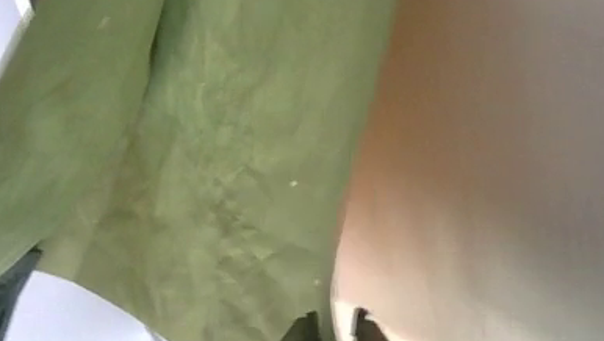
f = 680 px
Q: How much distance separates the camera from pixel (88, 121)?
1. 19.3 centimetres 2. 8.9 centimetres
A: 1.
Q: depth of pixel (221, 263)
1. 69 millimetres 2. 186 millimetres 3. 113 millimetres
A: 2.
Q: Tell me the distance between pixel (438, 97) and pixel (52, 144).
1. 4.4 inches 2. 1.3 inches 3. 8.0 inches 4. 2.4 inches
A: 1.
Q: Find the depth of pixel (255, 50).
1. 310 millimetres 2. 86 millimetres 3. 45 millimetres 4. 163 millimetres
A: 4.
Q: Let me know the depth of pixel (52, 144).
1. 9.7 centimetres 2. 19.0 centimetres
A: 2.
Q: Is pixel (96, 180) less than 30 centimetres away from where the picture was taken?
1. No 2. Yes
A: 2.
